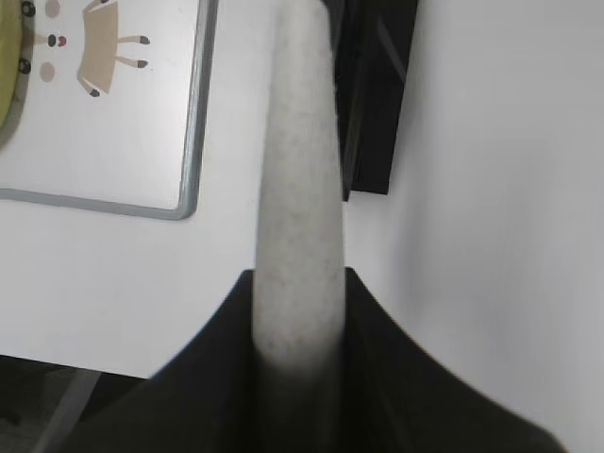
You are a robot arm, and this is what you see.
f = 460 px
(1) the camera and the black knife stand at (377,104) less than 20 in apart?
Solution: yes
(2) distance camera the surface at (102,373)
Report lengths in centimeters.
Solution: approximately 35.3 cm
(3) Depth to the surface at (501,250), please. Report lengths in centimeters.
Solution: approximately 31.8 cm
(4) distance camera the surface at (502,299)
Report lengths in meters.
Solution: approximately 0.321 m
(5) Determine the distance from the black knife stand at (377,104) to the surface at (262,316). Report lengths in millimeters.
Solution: approximately 246 mm
